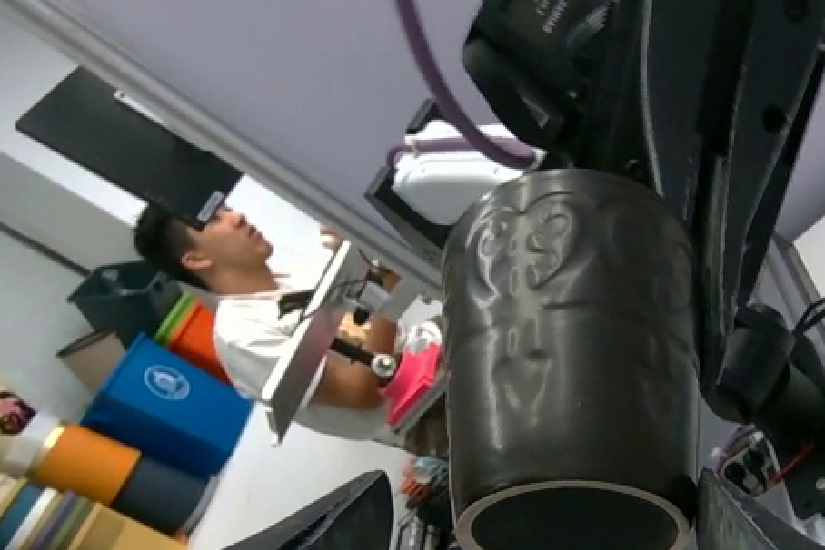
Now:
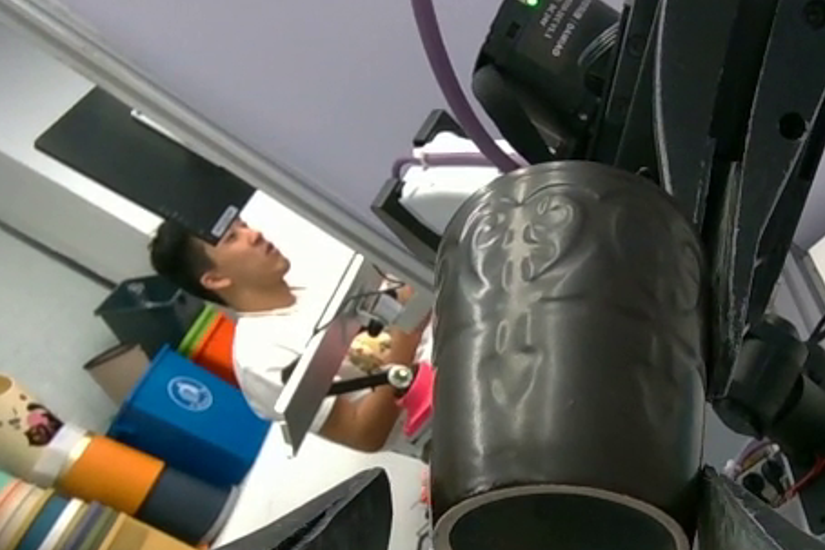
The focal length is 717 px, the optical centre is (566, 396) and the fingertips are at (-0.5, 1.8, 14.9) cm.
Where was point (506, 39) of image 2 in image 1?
[498, 13]
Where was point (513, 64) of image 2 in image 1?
[504, 39]
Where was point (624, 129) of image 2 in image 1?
[613, 121]
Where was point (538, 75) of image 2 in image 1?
[529, 52]
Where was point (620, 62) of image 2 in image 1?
[608, 57]
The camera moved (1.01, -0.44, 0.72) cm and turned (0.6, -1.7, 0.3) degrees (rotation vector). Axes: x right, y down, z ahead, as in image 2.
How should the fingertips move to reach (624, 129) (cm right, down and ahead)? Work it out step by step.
Match in image 1: (613, 121)
Lens distortion: small
With the camera's turn undone = (613, 121) rotated by (-0.6, 1.7, -0.3) degrees = (633, 129)
Parallax in x = 633 - 624 = 9 px, too small to triangulate
Depth by eye ≈ 21.8 cm
Right of the camera = (x - centre x) · depth / focal length = (624 - 566) · 21.8 / 717 = 1.8 cm
Down from the camera = (y - centre y) · depth / focal length = (129 - 396) · 21.8 / 717 = -8.1 cm
Offset = (right, down, depth) - fingertips = (1.8, -8.1, 21.8) - (-0.5, 1.8, 14.9) = (2.3, -9.9, 6.9) cm
Between the fingers? no
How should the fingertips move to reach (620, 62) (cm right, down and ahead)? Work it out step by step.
Match in image 1: (608, 57)
Lens distortion: small
With the camera's turn undone = (608, 57) rotated by (-0.6, 1.7, -0.3) degrees = (627, 65)
Parallax in x = 627 - 620 = 7 px, too small to triangulate
Depth by eye ≈ 21.5 cm
Right of the camera = (x - centre x) · depth / focal length = (620 - 566) · 21.5 / 717 = 1.6 cm
Down from the camera = (y - centre y) · depth / focal length = (62 - 396) · 21.5 / 717 = -10.0 cm
Offset = (right, down, depth) - fingertips = (1.6, -10.0, 21.5) - (-0.5, 1.8, 14.9) = (2.1, -11.8, 6.6) cm
Between the fingers? no
